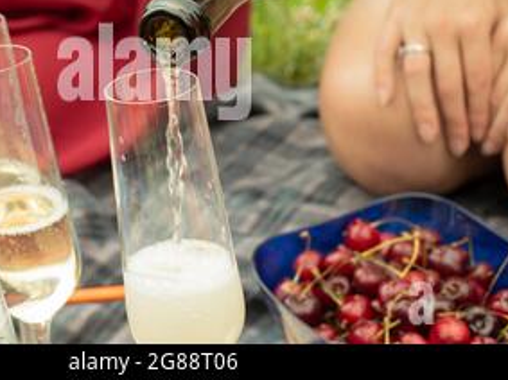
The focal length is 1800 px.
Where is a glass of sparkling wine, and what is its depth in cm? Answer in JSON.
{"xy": [17, 181], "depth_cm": 87.7}
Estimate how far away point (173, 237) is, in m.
0.821
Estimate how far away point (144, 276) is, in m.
0.811
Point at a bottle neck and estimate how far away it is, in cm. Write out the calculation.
Location: (175, 18)
Edges: (140, 22), (207, 17)
Apparent size = sqrt((207 - 140)^2 + (22 - 17)^2) = 67 px
True size: about 3.1 cm
Depth = focal length * true size / apparent size = 1800 * 3.1 / 67 = 83.3 cm
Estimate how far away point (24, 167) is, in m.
0.878
